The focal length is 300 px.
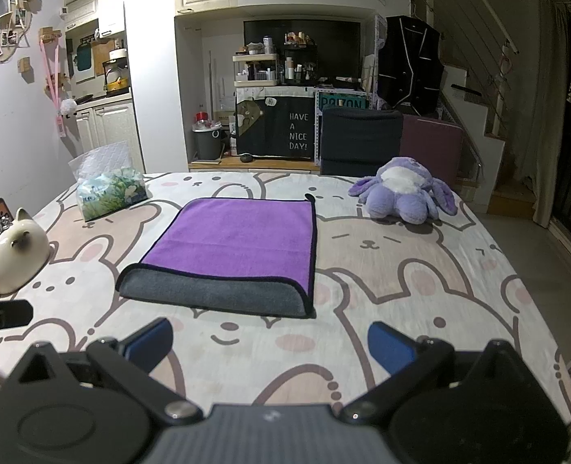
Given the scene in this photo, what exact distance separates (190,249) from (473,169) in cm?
237.2

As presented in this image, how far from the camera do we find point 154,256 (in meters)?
0.490

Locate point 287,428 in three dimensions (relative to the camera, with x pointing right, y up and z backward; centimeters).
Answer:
(0.1, -3.8, -5.0)

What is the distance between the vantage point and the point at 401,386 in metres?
0.062

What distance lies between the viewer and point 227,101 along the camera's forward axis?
2.476 meters

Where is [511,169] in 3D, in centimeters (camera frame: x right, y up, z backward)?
(223.0, 65.6, -233.2)

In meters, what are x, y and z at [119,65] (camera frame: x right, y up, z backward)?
(-1.438, 1.511, -2.087)

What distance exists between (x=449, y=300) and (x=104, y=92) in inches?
120.97

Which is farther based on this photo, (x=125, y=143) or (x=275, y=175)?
(x=275, y=175)

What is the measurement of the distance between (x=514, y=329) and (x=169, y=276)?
530 millimetres

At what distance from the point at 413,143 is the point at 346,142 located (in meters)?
0.772

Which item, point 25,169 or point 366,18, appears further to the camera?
point 366,18

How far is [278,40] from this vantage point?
77.33 inches

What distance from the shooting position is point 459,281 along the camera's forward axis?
443mm

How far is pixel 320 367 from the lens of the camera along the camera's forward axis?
322 mm

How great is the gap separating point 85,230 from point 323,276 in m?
0.524

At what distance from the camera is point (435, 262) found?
486 millimetres

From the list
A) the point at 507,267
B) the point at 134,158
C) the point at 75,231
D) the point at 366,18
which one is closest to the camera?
the point at 507,267

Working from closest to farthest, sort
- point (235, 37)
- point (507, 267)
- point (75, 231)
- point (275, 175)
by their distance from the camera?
1. point (507, 267)
2. point (75, 231)
3. point (275, 175)
4. point (235, 37)

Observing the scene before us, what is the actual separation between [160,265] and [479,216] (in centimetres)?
254.3

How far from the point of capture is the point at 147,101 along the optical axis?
206.1cm

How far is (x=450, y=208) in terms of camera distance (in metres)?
0.628

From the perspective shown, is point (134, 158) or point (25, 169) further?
point (134, 158)
